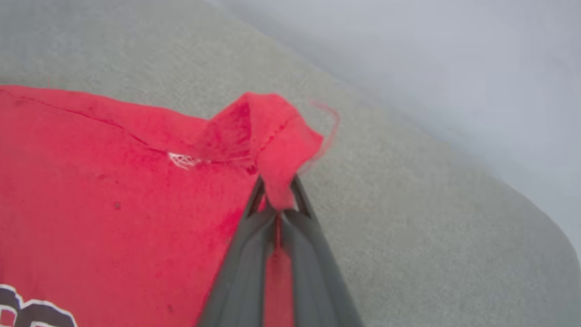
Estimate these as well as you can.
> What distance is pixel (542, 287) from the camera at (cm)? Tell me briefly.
Pixel (542, 287) has a depth from the camera of 28.8 centimeters.
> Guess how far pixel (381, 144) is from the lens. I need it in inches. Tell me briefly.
From the viewpoint of this photo, pixel (381, 144) is 11.6 inches away.
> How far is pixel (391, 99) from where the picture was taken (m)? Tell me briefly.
The distance between the lens and pixel (391, 99) is 0.490 meters.
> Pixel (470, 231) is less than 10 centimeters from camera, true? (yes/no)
no
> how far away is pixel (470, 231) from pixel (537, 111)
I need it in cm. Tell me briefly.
distance from pixel (537, 111) to pixel (470, 231) is roughly 22.6 centimeters
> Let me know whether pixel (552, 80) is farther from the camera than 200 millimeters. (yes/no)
yes
